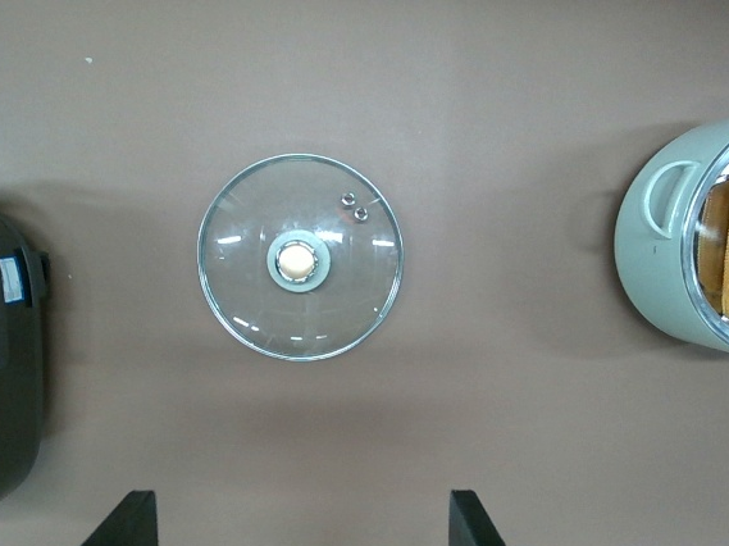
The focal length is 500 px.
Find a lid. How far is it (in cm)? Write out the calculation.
Location: (301, 244)
Edges: (301, 154), (301, 360)
Size in the image = 360 - 154 = 206 px
Real size ≈ 24.1 cm
Distance = focal length · real size / size in the image = 500 · 24.1 / 206 = 58.5 cm
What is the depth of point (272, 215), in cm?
57.6
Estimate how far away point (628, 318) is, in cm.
59.3
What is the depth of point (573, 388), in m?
0.607
